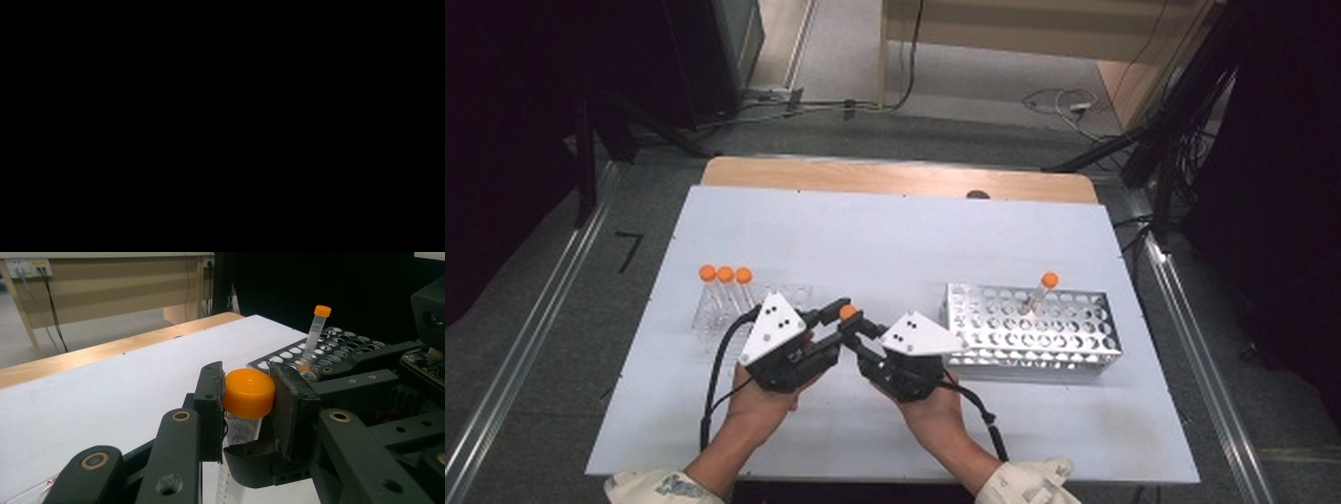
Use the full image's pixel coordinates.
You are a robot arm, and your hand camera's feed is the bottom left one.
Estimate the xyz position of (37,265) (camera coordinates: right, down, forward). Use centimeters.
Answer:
(-94.1, -56.9, 115.1)

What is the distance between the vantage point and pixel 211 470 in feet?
0.791

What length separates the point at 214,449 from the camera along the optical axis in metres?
0.083

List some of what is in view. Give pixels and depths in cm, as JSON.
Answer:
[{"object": "metal rack", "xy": [340, 340], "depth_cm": 38.0}, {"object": "orange cap", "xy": [249, 394], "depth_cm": 9.1}]

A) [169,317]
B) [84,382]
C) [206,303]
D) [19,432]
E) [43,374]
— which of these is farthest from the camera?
[169,317]

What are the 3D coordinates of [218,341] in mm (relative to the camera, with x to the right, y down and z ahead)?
(-7, -79, 502)

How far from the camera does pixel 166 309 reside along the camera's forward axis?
7.512 ft

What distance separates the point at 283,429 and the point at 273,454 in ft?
0.047

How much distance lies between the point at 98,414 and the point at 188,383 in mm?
134

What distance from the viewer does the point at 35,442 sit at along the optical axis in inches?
9.91

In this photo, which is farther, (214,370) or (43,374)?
(43,374)

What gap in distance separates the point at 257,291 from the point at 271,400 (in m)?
1.422

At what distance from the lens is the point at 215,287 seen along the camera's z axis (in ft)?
5.083

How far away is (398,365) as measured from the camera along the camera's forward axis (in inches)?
4.79

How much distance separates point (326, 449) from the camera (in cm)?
6.4

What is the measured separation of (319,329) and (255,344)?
0.181 meters

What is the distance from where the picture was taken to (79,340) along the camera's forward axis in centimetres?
185.2

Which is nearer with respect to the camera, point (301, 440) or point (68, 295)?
point (301, 440)
